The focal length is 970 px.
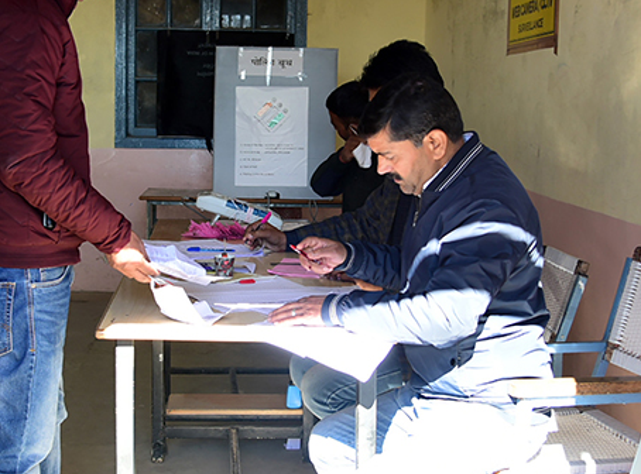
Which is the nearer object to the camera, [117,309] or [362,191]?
[117,309]

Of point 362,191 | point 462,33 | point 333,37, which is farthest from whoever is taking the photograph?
point 333,37

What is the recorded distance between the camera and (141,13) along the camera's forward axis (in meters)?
6.61

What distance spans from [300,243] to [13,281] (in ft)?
3.00

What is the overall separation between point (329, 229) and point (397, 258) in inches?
18.3

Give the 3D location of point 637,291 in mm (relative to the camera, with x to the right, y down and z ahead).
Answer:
(853, 146, 2575)

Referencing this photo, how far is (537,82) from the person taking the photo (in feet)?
12.6

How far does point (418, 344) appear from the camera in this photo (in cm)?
214

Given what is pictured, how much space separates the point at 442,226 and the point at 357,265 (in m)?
0.60

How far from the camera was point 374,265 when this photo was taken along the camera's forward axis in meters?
2.74

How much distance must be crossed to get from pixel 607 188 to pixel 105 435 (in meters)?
2.09

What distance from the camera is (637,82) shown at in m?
2.87

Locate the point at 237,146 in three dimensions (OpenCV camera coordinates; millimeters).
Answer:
(-392, -433, 4609)

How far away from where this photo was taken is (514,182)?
7.15ft

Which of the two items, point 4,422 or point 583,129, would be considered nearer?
point 4,422

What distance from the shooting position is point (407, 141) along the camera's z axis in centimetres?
225

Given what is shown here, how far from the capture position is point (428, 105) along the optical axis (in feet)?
7.35

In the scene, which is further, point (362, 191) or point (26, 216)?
point (362, 191)

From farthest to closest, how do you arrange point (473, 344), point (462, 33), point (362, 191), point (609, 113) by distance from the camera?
point (462, 33) > point (362, 191) > point (609, 113) > point (473, 344)

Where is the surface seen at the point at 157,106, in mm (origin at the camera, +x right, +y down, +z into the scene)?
(-1098, -880, 6554)

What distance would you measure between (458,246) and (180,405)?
1758 millimetres

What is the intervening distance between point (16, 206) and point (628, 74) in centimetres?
184

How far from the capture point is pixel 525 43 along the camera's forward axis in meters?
3.99
